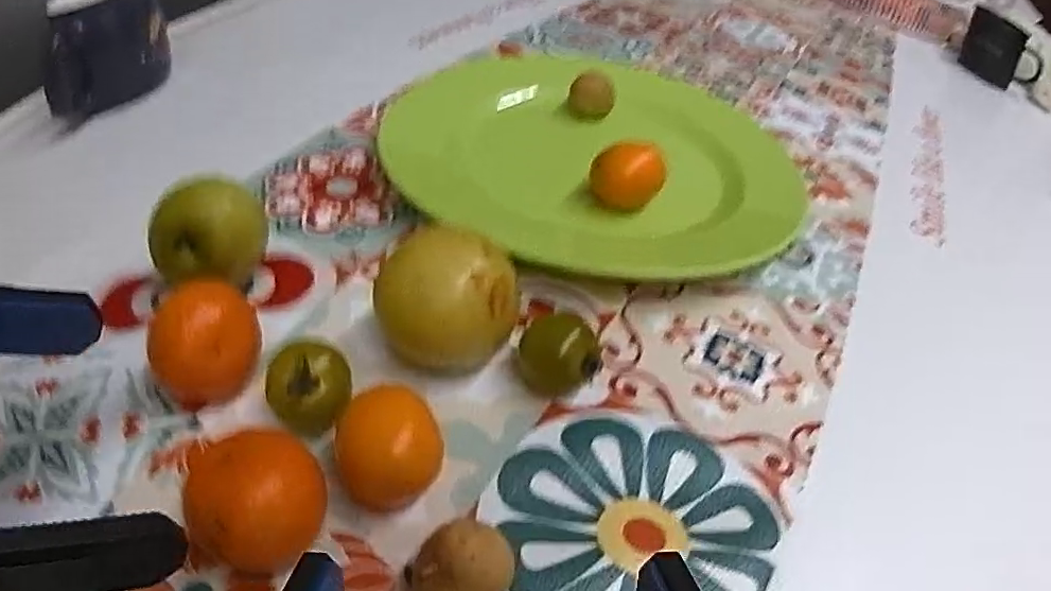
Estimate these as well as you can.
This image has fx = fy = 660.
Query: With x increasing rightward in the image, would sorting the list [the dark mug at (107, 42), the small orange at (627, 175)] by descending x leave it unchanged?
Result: No
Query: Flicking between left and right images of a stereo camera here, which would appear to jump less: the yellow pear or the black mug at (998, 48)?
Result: The black mug
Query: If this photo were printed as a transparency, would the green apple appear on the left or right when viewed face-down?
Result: Right
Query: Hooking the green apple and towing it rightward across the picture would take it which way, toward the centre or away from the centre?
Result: Toward the centre
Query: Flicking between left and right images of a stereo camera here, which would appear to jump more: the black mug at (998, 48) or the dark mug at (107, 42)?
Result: The dark mug
